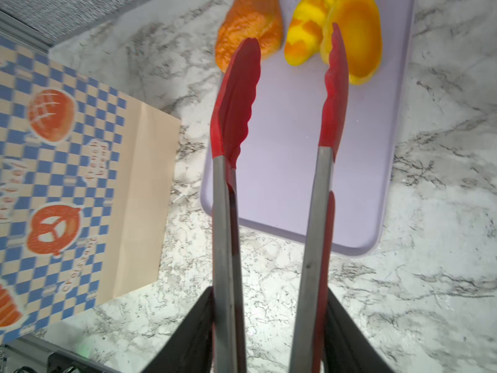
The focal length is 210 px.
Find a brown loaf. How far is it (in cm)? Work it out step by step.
Location: (52, 108)
Opposite edges: (38, 134), (65, 94)
Span in pixels = sqrt((65 - 38)^2 + (134 - 94)^2) = 48 px
Physical span ≈ 5.0 cm
Distance from the camera = focal length * physical span / span in pixels = 210 * 5.0 / 48 = 21.9 cm
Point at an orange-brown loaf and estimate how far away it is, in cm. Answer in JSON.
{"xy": [253, 18], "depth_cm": 29.5}
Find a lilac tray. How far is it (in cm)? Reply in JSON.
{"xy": [280, 145], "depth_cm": 31.4}
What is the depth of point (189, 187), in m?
0.372
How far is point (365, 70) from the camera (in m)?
0.241
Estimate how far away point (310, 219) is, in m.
0.080
